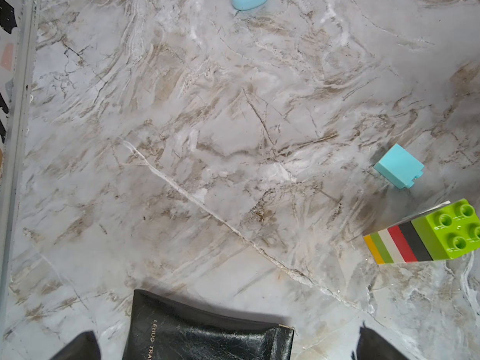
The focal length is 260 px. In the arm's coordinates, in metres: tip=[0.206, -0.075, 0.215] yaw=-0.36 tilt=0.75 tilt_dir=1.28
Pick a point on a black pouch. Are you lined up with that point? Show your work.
Black pouch: pixel (205, 359)
Going straight down, the gripper lands at: (240, 298)
Error right in the picture ≈ -0.036 m
Error up in the picture ≈ -0.055 m
Picture right, in the arm's axes = (cos(yaw), sin(yaw)) = (cos(-0.36), sin(-0.36)) = (0.936, -0.352)
Picture up, in the arm's axes = (-sin(yaw), cos(yaw)) = (0.352, 0.936)
Move = error right × picture right + error up × picture up = -0.036 × (0.936, -0.352) + (-0.055) × (0.352, 0.936) = (-0.053, -0.039) m
New position = tip + move = (0.206, -0.075) + (-0.053, -0.039) = (0.153, -0.114) m
Distance to move = √((-0.053)² + (-0.039)²) = 0.066 m
Lined up (within 0.02 m)? 0.066 ≥ 0.02, so no
